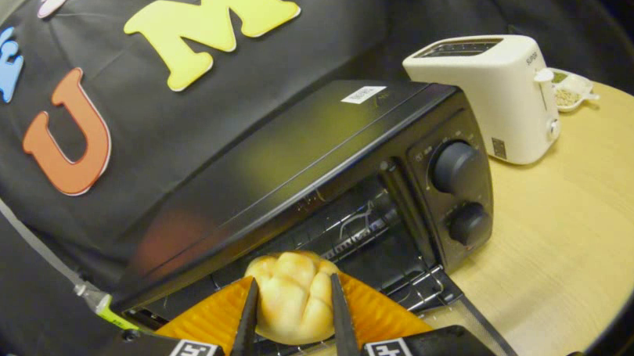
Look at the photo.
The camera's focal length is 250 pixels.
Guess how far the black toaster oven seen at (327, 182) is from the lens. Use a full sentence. Along the camera's viewing axis, the black toaster oven seen at (327, 182) is 11.5 cm out.
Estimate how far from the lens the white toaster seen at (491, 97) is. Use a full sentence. The camera is separated from the white toaster seen at (491, 97) by 19.9 cm.
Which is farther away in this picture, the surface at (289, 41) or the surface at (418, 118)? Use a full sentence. Of the surface at (289, 41) and the surface at (418, 118), the one farther from the camera is the surface at (289, 41).
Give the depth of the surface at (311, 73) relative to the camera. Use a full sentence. Along the camera's viewing axis, the surface at (311, 73) is 46.7 cm out.
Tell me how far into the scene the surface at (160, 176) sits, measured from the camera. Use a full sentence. From the lens, the surface at (160, 176) is about 44.4 cm away.
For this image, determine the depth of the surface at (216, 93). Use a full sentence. From the lens, the surface at (216, 93) is about 43.8 cm away.
